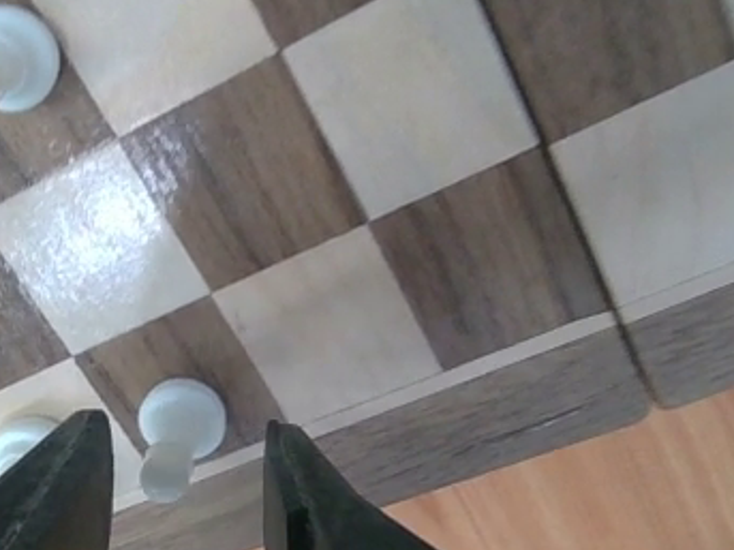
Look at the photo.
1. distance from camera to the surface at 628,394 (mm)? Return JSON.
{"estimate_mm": 165}
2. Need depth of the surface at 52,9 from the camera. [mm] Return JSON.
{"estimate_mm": 136}
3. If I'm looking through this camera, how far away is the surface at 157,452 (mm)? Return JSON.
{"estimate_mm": 162}
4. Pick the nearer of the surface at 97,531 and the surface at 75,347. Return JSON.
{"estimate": "surface at 97,531"}
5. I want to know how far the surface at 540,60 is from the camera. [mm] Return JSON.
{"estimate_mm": 141}
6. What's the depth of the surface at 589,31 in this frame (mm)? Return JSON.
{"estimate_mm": 139}
